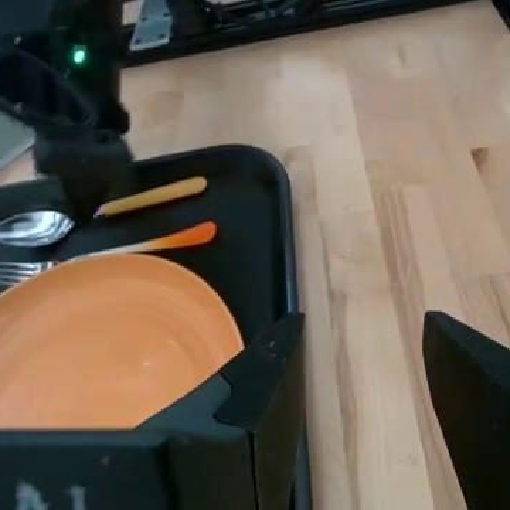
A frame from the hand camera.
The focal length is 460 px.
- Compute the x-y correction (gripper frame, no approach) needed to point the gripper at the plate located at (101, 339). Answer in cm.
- left 17.7 centimeters / down 11.8 centimeters
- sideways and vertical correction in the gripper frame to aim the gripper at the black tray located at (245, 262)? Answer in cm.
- left 7.3 centimeters / down 7.3 centimeters
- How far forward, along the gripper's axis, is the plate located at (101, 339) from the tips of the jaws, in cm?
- ~20.3 centimeters
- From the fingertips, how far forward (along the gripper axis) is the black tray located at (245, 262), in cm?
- ~24.7 centimeters
